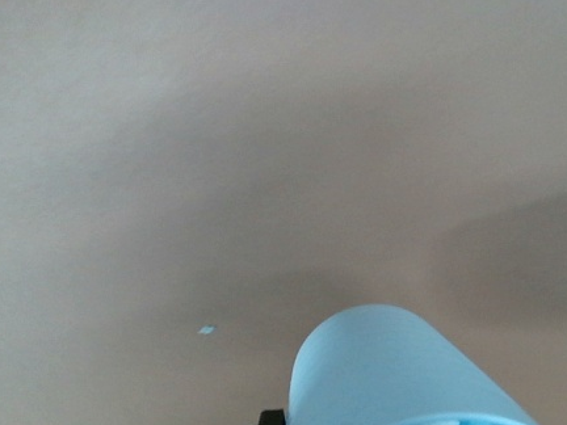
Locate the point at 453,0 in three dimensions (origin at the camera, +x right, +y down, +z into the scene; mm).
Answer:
(67, -83, 201)

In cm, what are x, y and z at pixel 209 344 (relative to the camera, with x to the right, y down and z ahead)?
(-4.3, 7.6, 29.3)

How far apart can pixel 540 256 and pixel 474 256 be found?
30 millimetres

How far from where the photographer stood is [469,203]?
22.7 centimetres

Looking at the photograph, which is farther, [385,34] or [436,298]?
[436,298]

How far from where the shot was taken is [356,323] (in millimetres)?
178

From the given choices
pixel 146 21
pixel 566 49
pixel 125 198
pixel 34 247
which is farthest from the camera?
pixel 34 247

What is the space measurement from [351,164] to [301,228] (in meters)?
0.04

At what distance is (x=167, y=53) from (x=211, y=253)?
0.10m

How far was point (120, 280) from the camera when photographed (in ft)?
0.96

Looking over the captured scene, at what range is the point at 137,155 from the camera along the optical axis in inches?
10.26

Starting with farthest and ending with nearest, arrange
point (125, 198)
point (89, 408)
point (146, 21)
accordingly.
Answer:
point (89, 408) > point (125, 198) > point (146, 21)

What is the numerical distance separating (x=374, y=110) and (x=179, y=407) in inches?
8.63

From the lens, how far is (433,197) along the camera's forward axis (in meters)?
0.23

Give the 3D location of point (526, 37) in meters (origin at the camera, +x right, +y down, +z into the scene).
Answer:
(0.096, -0.069, 0.198)

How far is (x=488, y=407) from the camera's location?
0.11 m

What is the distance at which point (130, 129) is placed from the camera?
0.841 feet

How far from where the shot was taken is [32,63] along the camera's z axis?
255 mm

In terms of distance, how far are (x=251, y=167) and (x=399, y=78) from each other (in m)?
0.08

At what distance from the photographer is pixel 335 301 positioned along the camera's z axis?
10.36 inches

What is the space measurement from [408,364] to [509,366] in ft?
0.49

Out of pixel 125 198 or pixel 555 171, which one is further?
pixel 125 198

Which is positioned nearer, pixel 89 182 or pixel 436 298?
pixel 436 298
